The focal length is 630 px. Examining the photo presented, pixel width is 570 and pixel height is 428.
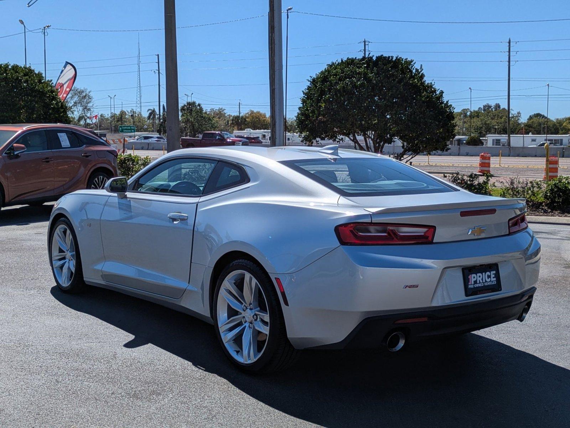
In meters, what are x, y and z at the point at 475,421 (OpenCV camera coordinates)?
(1.10, 1.19, 3.64)

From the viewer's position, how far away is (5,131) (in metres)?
12.0

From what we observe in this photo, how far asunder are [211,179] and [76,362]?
1659 millimetres

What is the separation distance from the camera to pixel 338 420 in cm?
363

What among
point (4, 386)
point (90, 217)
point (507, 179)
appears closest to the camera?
point (4, 386)

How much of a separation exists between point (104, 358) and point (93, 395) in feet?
2.18

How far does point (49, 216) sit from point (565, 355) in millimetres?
10735

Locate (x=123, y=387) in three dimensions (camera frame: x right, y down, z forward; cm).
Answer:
(-104, 112, 406)

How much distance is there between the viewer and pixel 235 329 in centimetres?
445

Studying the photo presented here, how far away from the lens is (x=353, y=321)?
369cm

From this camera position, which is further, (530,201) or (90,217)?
(530,201)

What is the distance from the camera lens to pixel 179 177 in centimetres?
529

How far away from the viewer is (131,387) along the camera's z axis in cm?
407

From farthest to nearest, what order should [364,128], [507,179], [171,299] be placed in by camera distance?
[507,179], [364,128], [171,299]

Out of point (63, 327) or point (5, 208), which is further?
point (5, 208)

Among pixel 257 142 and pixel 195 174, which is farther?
pixel 257 142

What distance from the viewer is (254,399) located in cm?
394

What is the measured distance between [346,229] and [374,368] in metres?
1.29

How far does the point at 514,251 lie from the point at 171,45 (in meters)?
10.8

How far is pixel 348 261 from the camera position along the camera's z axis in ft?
12.0

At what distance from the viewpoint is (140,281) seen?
5246 millimetres

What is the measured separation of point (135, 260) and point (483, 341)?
294 centimetres

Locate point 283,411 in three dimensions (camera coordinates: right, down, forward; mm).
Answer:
(-10, 1175, 3770)
